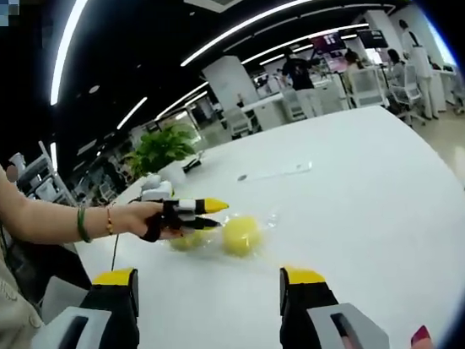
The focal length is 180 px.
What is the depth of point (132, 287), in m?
0.083
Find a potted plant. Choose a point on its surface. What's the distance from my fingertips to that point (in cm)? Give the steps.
Where the fingertips would meet: pixel (223, 264), depth ≈ 12.8 cm
Potted plant: pixel (160, 150), depth ≈ 86.1 cm
Ahead = object depth − fingertip depth = 86.1 − 12.8 = 73.3 cm
Right of the fingertips ≈ -25.1 cm
Down from the fingertips ≈ -26.3 cm
Distance = √(ahead² + right² + down²) = √(73.3² + (-25.1)² + (-26.3)²) = 81.8 cm
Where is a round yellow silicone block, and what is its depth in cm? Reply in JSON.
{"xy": [241, 232], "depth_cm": 33.8}
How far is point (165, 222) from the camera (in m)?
0.367
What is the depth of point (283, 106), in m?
2.938
